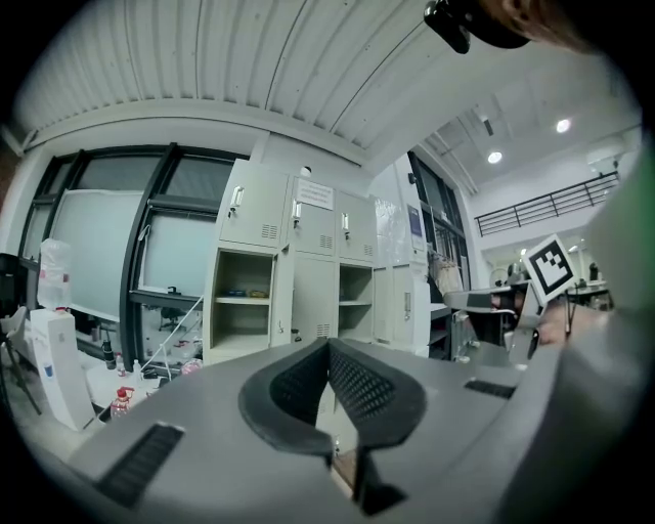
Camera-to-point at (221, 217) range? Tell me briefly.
About 60cm.
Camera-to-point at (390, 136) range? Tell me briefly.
About 133cm.
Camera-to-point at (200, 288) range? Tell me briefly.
About 112cm.
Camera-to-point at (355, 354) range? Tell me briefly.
About 8cm.
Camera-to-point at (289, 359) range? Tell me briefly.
About 7cm.
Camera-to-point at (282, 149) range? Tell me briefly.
About 133cm.
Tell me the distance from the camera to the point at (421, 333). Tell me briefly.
Its depth is about 102cm.
